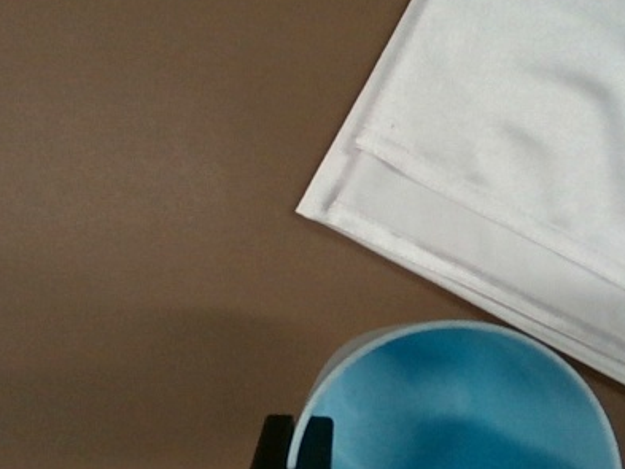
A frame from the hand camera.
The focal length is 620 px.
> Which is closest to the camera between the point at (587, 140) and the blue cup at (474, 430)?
Going with the blue cup at (474, 430).
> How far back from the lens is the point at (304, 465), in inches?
The camera is 5.4 inches from the point at (304, 465).
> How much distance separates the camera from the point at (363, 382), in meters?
Roughly 0.208 meters.
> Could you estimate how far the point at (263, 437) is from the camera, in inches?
The camera is 5.9 inches from the point at (263, 437).
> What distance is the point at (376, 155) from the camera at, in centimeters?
It's 30.0 centimeters away.
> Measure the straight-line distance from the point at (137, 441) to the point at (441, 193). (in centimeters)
Close to 19.4 centimeters.
